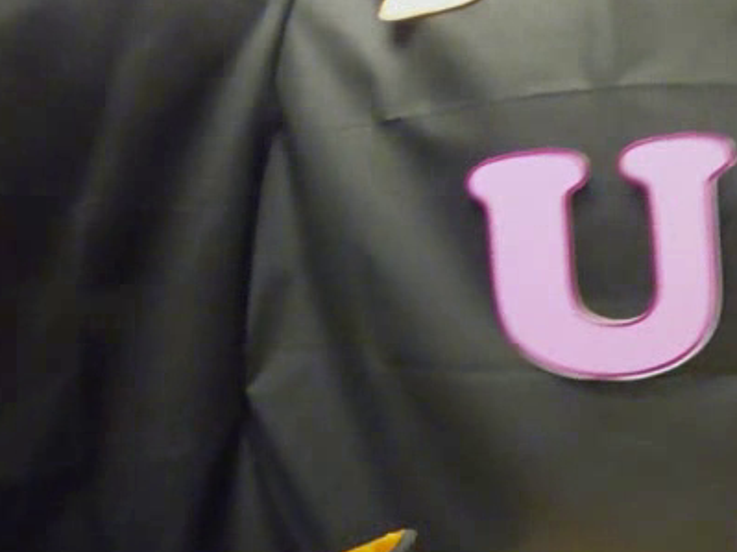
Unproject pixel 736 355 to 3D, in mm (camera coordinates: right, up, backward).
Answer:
(385, -99, -534)

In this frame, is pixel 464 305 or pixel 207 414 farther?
pixel 207 414

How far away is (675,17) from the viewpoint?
0.595 meters

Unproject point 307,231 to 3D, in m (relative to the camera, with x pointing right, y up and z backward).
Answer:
(-0.097, 0.077, -0.920)

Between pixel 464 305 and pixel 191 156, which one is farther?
pixel 191 156

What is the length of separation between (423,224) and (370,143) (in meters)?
0.174

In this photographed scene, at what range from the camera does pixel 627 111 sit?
62.5 centimetres

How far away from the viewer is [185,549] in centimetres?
80.3

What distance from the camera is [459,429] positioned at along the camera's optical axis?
752 millimetres

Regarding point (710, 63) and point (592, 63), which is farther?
point (592, 63)

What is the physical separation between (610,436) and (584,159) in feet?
1.239

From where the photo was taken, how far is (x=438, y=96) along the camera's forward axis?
78.6cm

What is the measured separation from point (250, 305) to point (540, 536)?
58.4 cm

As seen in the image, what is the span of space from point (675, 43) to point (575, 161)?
0.701 ft

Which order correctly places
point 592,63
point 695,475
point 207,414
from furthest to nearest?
point 207,414, point 592,63, point 695,475

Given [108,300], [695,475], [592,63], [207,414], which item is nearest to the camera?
[695,475]

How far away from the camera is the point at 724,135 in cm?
55.2

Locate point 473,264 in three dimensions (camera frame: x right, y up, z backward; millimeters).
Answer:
(132, 16, -736)

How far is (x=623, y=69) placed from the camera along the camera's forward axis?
2.070 ft

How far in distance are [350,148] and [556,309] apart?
420mm

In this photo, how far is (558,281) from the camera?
25.94 inches

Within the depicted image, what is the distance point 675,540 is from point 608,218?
45.4 centimetres

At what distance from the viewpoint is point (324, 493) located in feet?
2.895
